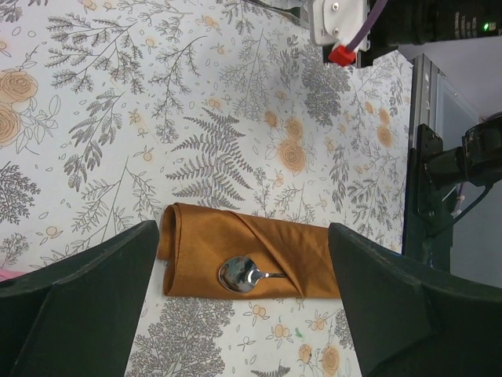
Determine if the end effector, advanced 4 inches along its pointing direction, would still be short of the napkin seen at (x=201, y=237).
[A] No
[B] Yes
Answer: [A] No
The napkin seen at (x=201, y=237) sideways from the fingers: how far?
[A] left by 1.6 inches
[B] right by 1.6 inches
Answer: [A] left by 1.6 inches
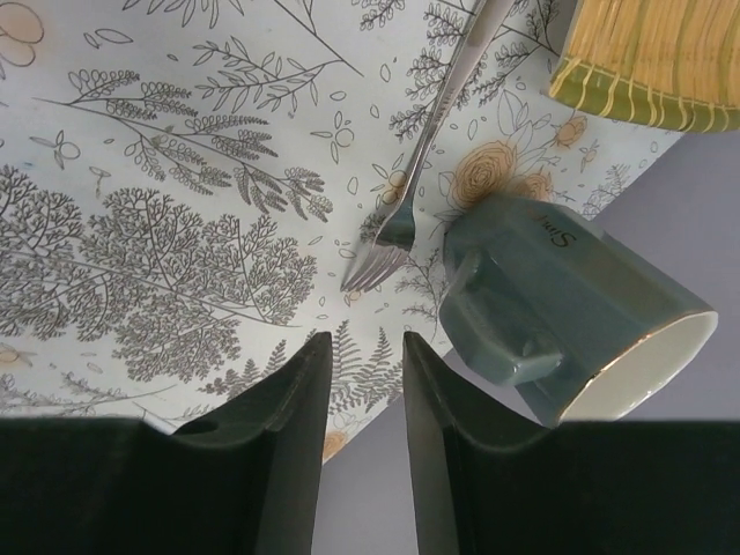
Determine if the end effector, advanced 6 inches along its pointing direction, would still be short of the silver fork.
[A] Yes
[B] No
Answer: [B] No
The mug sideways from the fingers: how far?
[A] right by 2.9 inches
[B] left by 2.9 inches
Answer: [A] right by 2.9 inches
